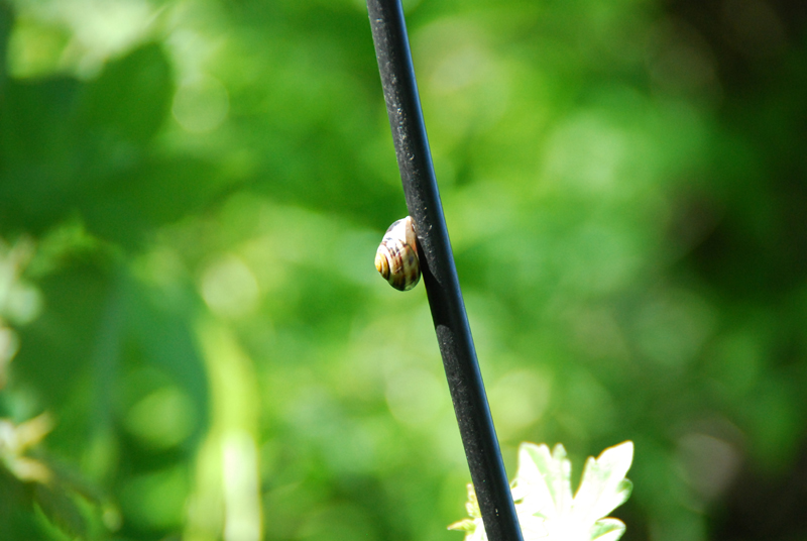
| the striped snail shell at x=399, y=255 depth | 0.217 metres |
| the point at x=454, y=343 camera depth | 0.189 metres |
| depth to the point at x=388, y=47 | 0.197 metres |
| the point at x=382, y=4 depth estimate | 0.199 metres |
| 3D distance between the point at x=382, y=4 and the striped snail shell at x=399, y=255 | 0.061 metres |
